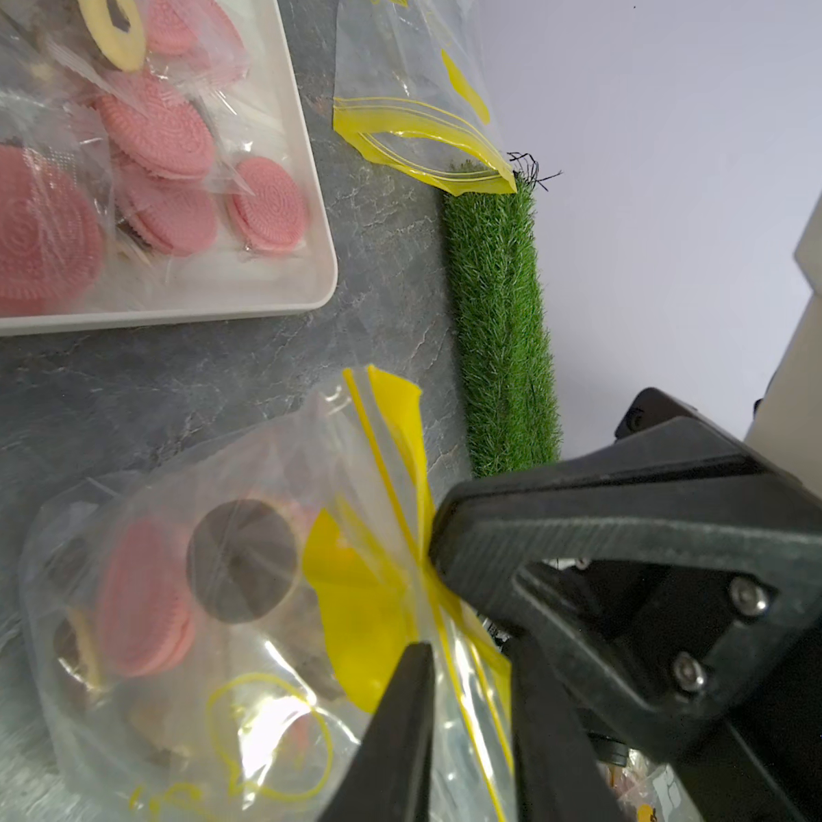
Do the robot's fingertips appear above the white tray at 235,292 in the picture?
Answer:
No
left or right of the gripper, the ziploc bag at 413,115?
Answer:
Left
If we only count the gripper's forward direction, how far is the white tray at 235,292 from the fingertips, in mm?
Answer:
Around 164 mm
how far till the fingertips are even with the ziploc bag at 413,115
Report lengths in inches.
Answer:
Around 13 in
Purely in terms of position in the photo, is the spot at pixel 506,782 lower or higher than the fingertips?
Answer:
Lower
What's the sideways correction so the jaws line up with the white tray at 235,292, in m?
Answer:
Left: 0.11 m
